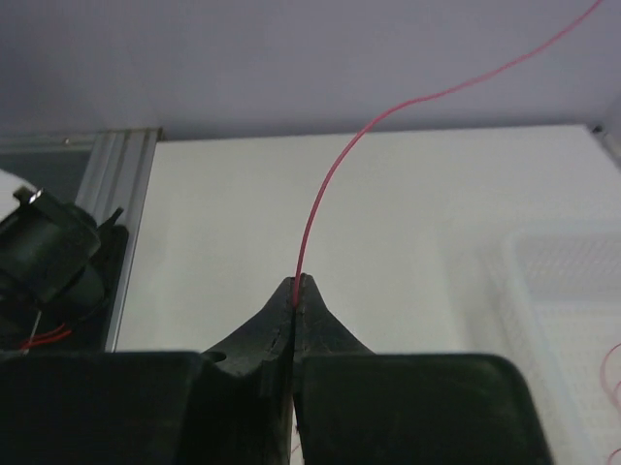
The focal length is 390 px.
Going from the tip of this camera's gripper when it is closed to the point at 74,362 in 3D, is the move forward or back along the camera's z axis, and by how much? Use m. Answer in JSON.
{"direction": "back", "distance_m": 0.115}

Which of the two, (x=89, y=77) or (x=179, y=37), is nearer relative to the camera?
(x=179, y=37)

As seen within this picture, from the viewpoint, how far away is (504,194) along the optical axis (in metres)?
0.53

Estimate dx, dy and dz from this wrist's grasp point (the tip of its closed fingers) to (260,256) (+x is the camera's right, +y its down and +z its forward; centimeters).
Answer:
(-5.7, 0.6, 31.1)

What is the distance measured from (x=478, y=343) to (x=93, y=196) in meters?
0.51

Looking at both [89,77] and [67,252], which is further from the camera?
[89,77]

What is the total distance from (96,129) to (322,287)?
17.01 inches

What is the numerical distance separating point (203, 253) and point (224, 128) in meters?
0.23

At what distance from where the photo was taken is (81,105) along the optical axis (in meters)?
0.55

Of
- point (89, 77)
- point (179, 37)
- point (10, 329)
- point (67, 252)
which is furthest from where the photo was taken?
point (89, 77)

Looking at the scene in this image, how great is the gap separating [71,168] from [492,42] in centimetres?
61.3

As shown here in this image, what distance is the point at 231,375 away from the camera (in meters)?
0.04

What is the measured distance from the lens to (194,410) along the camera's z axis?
0.104 ft

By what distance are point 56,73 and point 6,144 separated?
154 millimetres

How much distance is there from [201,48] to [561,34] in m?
0.48

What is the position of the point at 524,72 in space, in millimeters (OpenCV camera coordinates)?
(310, -239, 555)

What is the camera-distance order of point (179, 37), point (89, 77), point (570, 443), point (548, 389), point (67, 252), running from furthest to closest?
point (89, 77) → point (179, 37) → point (67, 252) → point (548, 389) → point (570, 443)

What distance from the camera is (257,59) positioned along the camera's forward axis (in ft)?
1.68

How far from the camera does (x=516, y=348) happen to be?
39.1 centimetres

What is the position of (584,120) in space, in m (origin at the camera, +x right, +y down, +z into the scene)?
(0.457, -0.193, 0.636)

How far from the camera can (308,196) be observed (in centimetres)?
51.8

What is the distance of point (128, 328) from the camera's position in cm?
40.2

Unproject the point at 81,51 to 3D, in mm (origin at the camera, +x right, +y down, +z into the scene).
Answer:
(-295, -235, 485)

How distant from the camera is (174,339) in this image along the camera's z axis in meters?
0.40

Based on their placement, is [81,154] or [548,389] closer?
[548,389]

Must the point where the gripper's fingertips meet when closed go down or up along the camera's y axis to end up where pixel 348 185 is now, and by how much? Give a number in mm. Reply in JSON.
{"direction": "up", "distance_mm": 88}

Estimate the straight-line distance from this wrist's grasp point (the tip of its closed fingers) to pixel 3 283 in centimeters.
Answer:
27.9
